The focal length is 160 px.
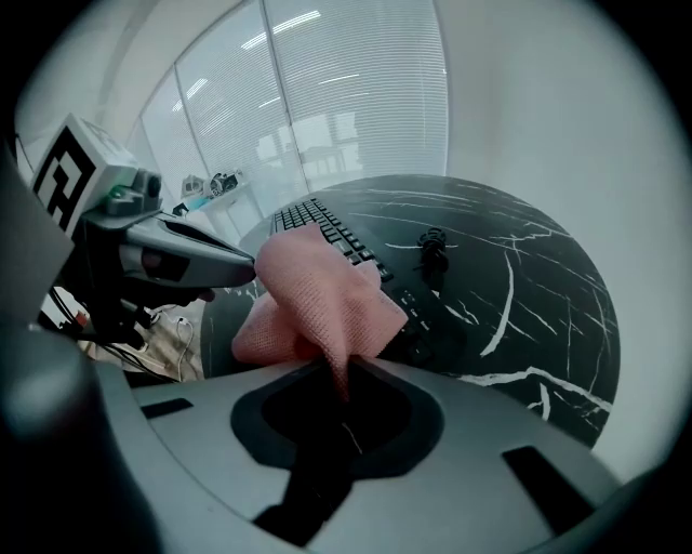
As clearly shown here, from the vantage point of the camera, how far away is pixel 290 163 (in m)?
1.128

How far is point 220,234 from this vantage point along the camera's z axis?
105.4 centimetres

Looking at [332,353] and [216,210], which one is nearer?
[332,353]

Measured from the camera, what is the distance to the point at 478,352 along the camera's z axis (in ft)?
0.359

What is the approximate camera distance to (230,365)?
135 millimetres

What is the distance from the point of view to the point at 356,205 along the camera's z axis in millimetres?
375

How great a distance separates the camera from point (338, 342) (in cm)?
10.1

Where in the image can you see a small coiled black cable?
(433,248)

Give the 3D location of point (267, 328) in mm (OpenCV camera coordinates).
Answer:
(-60, 41, 114)

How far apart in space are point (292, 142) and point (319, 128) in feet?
0.788

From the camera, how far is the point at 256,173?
1.218m

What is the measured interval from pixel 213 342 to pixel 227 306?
5.5 cm

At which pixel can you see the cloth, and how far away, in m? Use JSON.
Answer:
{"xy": [319, 293], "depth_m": 0.109}

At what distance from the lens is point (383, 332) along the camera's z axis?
0.373 ft

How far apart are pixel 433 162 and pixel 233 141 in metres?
1.650

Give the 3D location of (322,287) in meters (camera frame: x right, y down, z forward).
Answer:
(-0.016, 0.009, 0.112)

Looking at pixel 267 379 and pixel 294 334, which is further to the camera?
pixel 294 334

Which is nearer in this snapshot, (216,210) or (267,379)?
(267,379)

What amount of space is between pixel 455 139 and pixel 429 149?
0.191 metres
